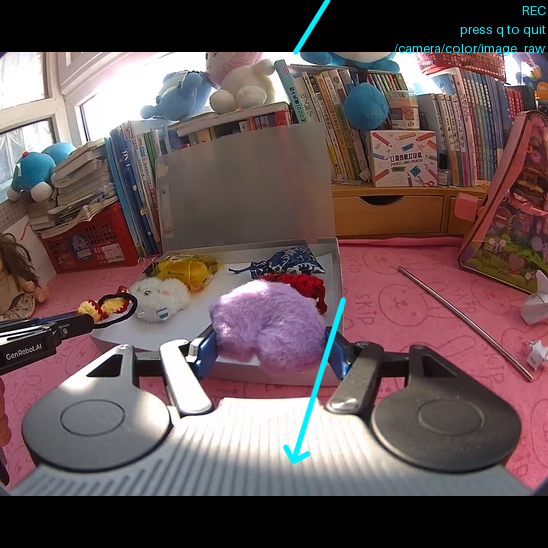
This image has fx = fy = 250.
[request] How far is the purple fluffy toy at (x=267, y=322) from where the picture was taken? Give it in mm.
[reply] From where the picture was taken, the purple fluffy toy at (x=267, y=322) is about 128 mm away.
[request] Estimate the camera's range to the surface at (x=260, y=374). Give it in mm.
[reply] Relative to the camera, the surface at (x=260, y=374) sits at a depth of 207 mm.
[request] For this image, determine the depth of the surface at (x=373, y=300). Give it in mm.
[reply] The surface at (x=373, y=300) has a depth from the camera of 292 mm.
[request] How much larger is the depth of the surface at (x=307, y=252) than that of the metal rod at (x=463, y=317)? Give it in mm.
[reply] Depth-wise, the surface at (x=307, y=252) exceeds the metal rod at (x=463, y=317) by 119 mm.
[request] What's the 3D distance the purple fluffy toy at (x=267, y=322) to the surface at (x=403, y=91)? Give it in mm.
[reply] Taking depth into account, the purple fluffy toy at (x=267, y=322) and the surface at (x=403, y=91) are 424 mm apart.
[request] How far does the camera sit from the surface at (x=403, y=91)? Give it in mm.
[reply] In camera coordinates, the surface at (x=403, y=91) has a depth of 300 mm.
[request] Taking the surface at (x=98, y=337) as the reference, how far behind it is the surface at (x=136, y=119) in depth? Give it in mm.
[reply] The depth of the surface at (x=136, y=119) exceeds that of the surface at (x=98, y=337) by 121 mm.
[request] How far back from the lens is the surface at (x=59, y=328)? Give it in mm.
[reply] The depth at the surface at (x=59, y=328) is 140 mm.
